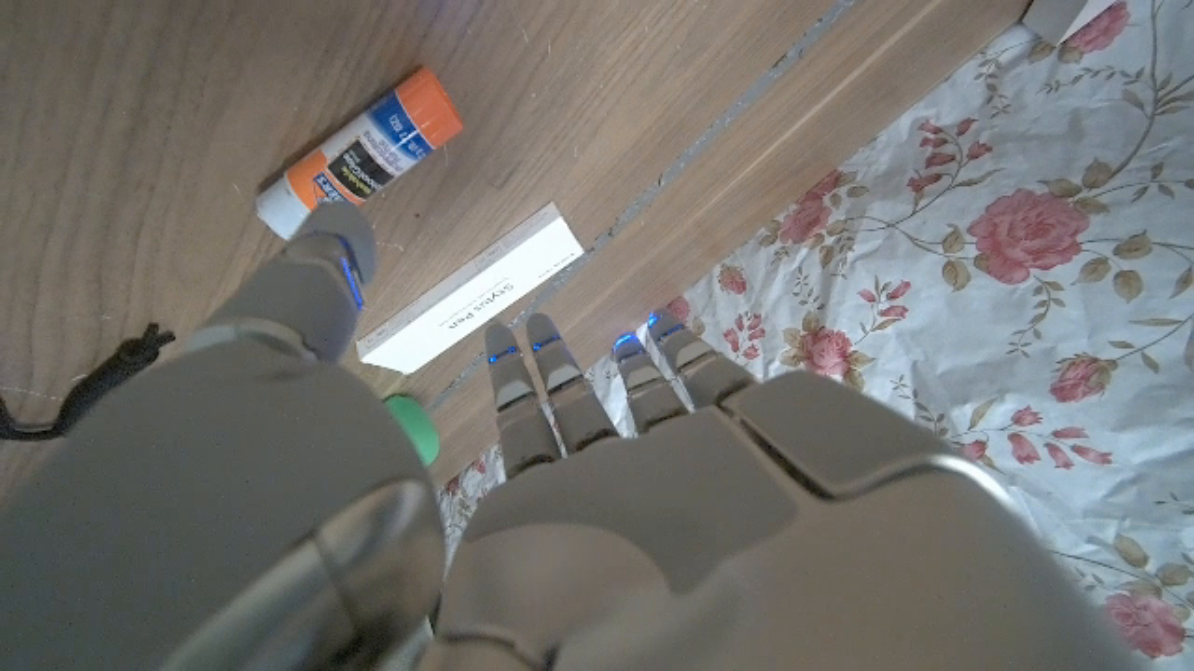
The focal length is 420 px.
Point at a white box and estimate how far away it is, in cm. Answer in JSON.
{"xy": [532, 252], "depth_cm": 31.9}
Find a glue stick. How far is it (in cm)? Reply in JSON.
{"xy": [407, 122], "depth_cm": 18.1}
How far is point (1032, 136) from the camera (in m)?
0.412
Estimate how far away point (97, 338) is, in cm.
21.8
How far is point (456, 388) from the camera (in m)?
0.490
